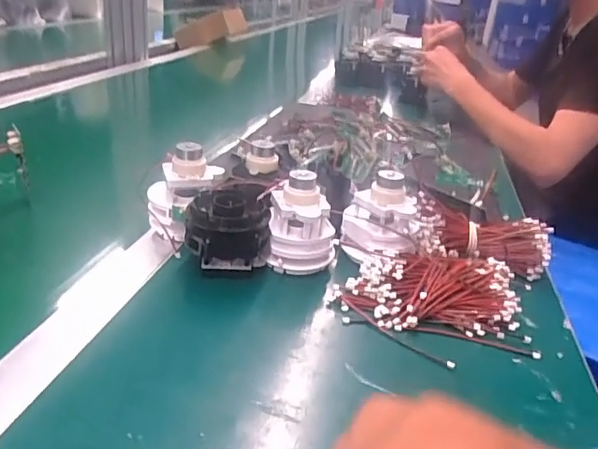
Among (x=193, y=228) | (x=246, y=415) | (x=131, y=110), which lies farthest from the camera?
(x=131, y=110)

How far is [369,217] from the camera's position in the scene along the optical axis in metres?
0.482

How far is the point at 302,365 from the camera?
0.355 metres

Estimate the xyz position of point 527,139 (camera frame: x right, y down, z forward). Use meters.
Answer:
(0.376, -0.139, 0.870)

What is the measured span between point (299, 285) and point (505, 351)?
0.564 ft

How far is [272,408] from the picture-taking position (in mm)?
320

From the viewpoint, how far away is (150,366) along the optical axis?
34.5 centimetres

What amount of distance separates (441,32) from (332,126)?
0.387 meters

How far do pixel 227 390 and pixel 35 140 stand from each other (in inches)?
53.42

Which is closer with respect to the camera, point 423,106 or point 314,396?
point 314,396

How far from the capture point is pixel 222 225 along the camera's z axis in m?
0.412

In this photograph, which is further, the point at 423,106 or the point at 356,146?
the point at 423,106

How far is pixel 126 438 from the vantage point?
291mm

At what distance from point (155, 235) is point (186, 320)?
0.130m

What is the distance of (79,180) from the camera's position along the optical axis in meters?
1.587

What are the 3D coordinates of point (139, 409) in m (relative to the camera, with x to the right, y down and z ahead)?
(-0.093, 0.109, 0.310)

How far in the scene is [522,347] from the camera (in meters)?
0.399

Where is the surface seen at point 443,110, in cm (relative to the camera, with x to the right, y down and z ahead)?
(31.7, -24.9, 115.6)

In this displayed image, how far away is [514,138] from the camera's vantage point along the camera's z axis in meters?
0.867

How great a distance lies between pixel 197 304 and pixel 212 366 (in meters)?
0.073

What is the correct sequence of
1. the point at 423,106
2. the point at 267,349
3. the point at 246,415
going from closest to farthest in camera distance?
the point at 246,415 → the point at 267,349 → the point at 423,106

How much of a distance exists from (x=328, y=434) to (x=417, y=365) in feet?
0.312

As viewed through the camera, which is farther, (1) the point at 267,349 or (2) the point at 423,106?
(2) the point at 423,106
